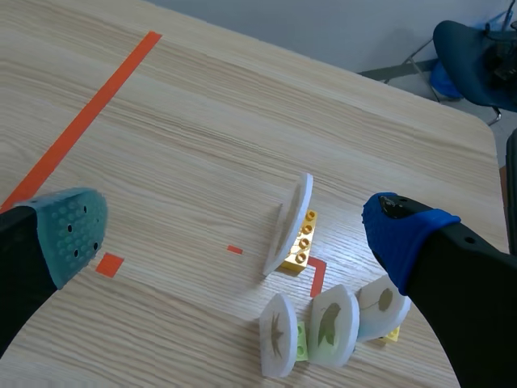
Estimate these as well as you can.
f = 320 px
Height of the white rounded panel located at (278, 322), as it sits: 93 mm
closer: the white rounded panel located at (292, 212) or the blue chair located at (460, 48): the white rounded panel
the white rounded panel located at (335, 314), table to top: 90 mm
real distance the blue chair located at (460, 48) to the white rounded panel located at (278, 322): 1292 mm
